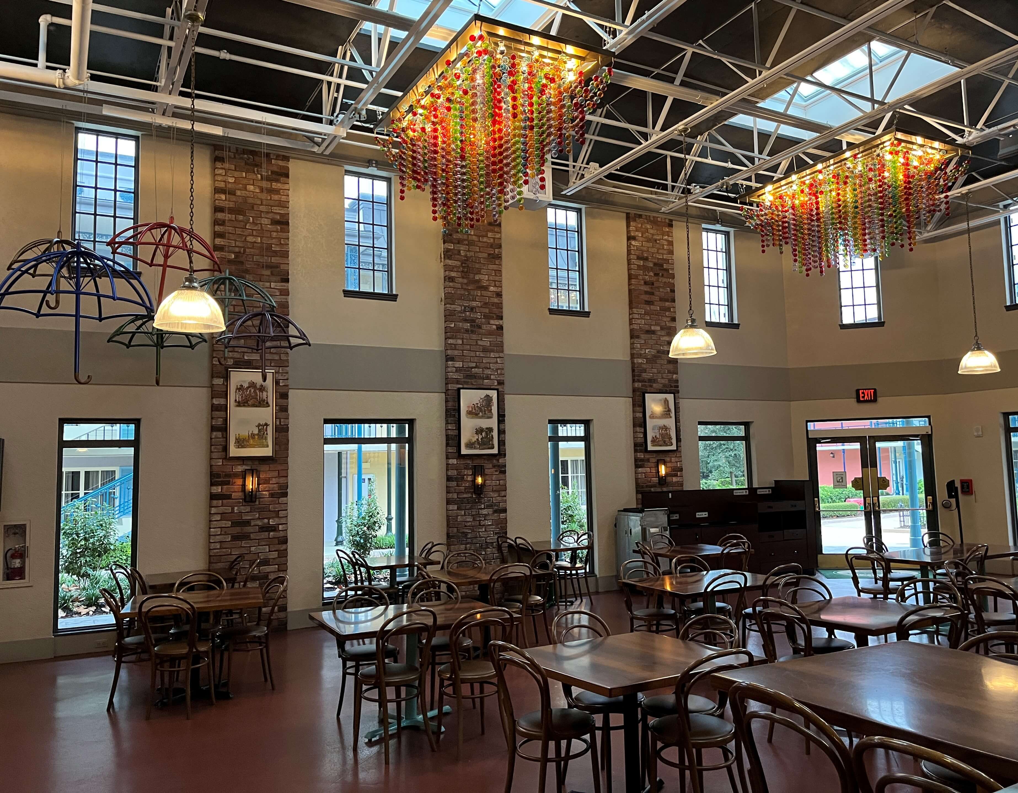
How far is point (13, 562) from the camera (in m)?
7.828
